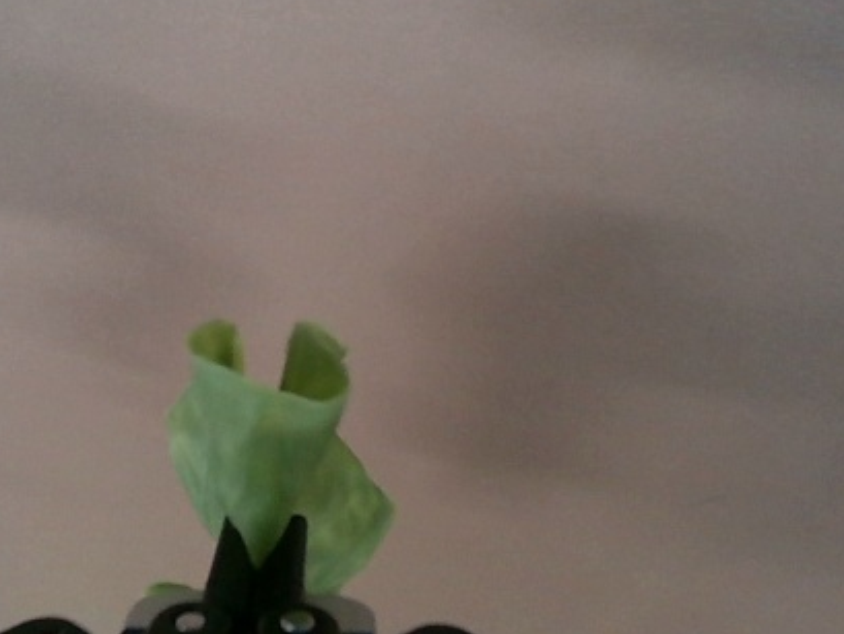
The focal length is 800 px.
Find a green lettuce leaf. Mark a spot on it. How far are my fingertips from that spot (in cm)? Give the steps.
Where the fingertips would meet: at (263, 584), depth ~ 16.4 cm
Green lettuce leaf: at (258, 457), depth ~ 15.4 cm
Ahead = object depth - fingertip depth = 15.4 - 16.4 = -1.0 cm
Right of the fingertips ~ 0.0 cm
Down from the fingertips ~ -2.8 cm
Distance = sqrt(ahead**2 + right**2 + down**2) = sqrt((-1.0)**2 + 0.0**2 + (-2.8)**2) = 3.0 cm
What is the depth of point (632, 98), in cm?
25.1
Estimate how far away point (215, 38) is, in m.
0.273
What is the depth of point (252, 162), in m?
0.291
